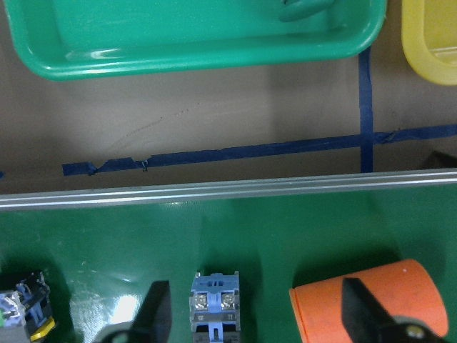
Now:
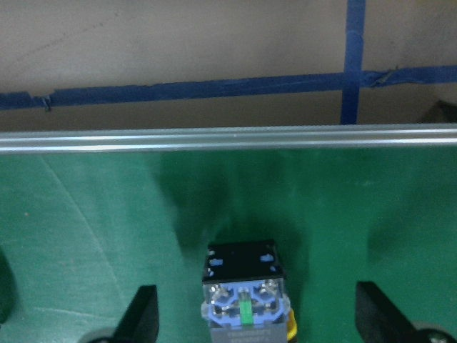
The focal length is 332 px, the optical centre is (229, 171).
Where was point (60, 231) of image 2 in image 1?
[171, 255]
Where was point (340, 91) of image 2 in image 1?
[358, 147]
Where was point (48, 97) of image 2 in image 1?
[146, 161]
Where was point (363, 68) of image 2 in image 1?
[374, 131]
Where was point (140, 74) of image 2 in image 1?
[212, 142]
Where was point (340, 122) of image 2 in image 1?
[357, 171]
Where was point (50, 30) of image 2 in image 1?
[151, 115]
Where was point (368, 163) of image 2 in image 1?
[384, 199]
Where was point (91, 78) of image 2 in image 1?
[177, 146]
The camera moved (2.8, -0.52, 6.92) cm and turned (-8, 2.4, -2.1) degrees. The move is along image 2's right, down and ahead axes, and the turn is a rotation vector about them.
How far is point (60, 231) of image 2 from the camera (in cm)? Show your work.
Same point in image 1: (171, 255)
Lens distortion: small
Without the rotation = (171, 255) rotated by (8, -2.4, 2.1) degrees = (156, 205)
Shift in x = 156 - 60 = 96 px
Pixels from centre = 156 - 229 = -73 px
Depth = (focal length · move right - pixels from centre · move ahead) / shift = (332 · 2.8 - (-73) · 6.92) / 96 = (929.6 - (-505.16)) / 96 = 1434.76 / 96 = 14.9 cm
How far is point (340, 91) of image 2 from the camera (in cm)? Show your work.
Same point in image 1: (358, 147)
Lens distortion: small
Without the rotation = (358, 147) rotated by (8, -2.4, 2.1) degrees = (346, 105)
Shift in y = 105 - 91 = 14 px
Pixels from centre = 105 - 171 = -66 px
Depth = (focal length · move down - pixels from centre · move ahead) / shift = (332 · (-0.52) - (-66) · 6.92) / 14 = (-172.64 - (-456.72)) / 14 = 284.08 / 14 = 20.3 cm
